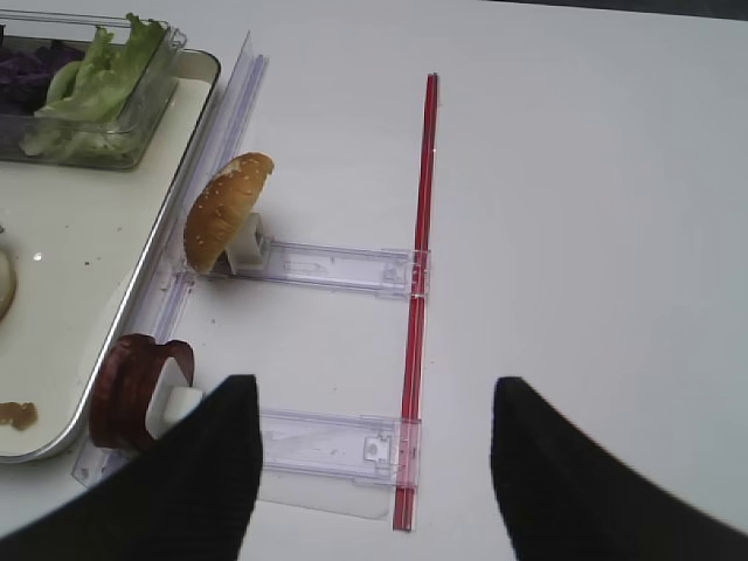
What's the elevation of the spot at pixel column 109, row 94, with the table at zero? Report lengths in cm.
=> 4.4
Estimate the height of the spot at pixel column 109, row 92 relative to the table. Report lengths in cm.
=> 4.4
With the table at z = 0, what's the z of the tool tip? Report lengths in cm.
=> 22.0
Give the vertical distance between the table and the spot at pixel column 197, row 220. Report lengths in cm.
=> 6.3
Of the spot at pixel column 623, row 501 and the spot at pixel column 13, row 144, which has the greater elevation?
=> spot at pixel column 623, row 501
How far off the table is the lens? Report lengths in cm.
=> 33.6
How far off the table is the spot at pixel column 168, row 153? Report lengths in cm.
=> 0.0
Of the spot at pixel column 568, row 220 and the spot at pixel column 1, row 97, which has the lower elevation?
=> spot at pixel column 568, row 220
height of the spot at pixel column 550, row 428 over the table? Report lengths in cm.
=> 24.5
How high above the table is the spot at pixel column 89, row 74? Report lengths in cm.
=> 4.4
